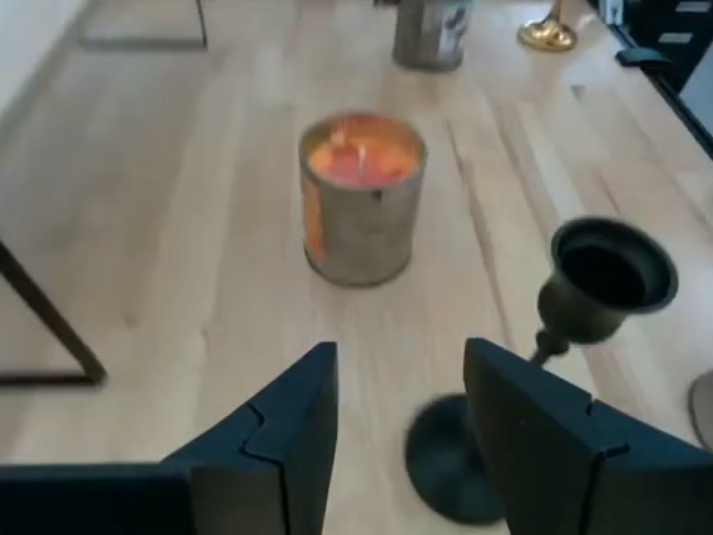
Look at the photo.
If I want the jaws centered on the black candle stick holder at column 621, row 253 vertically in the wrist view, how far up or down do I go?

Moving 1.5cm up aligns it.

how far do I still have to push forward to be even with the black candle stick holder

About 3.0cm along the axis.

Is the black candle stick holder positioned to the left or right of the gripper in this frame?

That's right.

